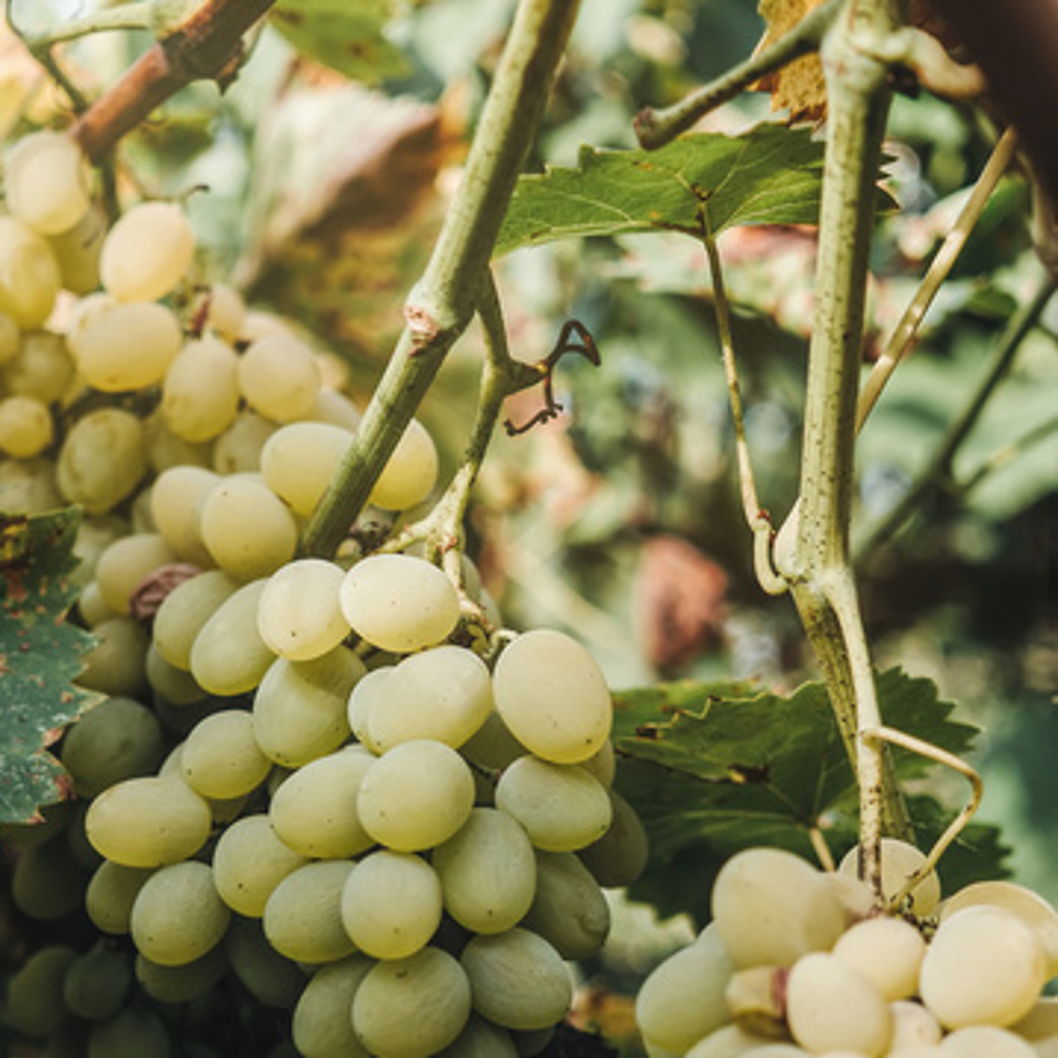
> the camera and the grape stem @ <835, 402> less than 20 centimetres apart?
No
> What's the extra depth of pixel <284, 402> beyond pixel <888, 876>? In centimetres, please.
10.6
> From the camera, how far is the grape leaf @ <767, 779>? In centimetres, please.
48.6
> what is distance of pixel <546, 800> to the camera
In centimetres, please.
41.4
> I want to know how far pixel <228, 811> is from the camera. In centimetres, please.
44.8
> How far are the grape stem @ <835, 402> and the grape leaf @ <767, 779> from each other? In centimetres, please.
11.6
